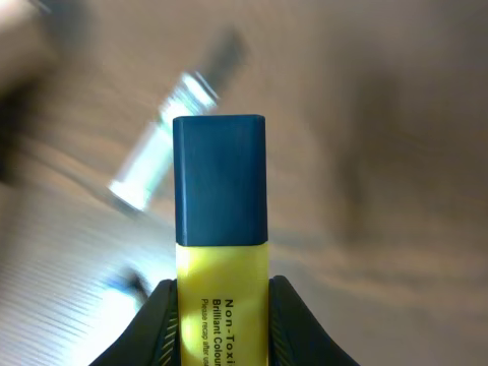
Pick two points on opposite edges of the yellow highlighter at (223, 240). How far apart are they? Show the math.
Real span ≈ 2.2 cm
Edge pixels: (177, 242), (266, 239)
Span in the image = √((266 − 177)² + (242 − 239)²) = 89 px
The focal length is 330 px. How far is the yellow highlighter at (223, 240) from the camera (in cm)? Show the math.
Depth = focal length × real span / span in the image = 330 × 2.2 / 89 = 8.2 cm
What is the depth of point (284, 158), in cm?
22.2
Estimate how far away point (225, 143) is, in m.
0.08
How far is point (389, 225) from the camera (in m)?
0.21
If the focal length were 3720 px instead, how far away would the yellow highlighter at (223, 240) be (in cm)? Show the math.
Depth = focal length × real span / span in the image = 3720 × 2.2 / 89 = 92.0 cm
